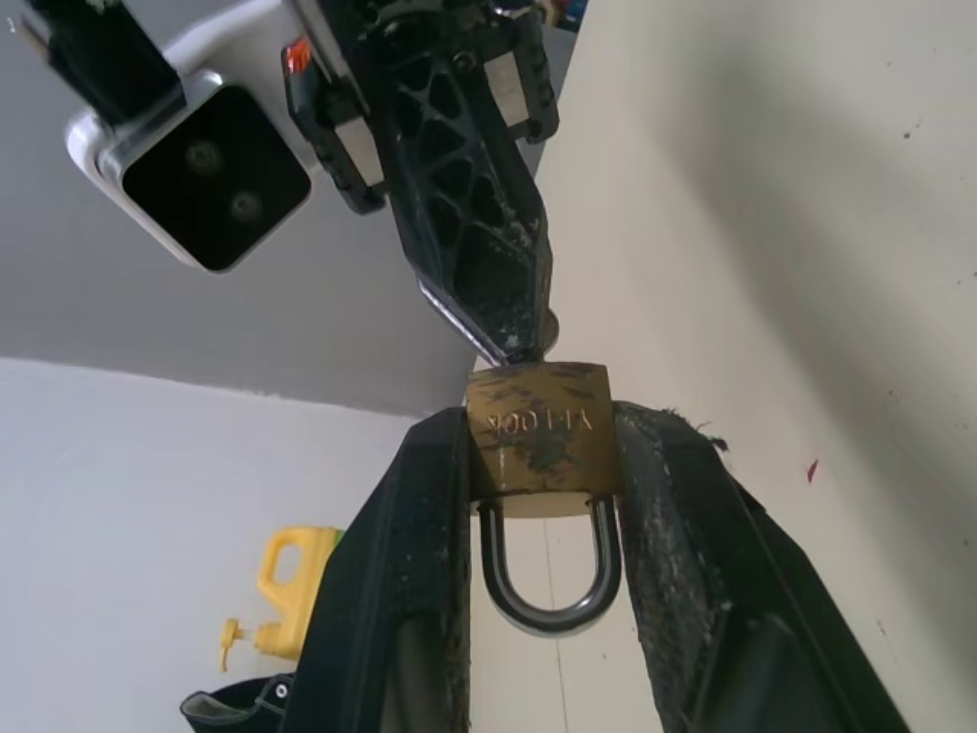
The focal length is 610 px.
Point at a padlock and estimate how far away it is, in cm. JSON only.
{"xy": [541, 419], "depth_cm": 9.3}
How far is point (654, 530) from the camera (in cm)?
7.4
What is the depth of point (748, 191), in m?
0.221
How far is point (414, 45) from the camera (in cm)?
11.9
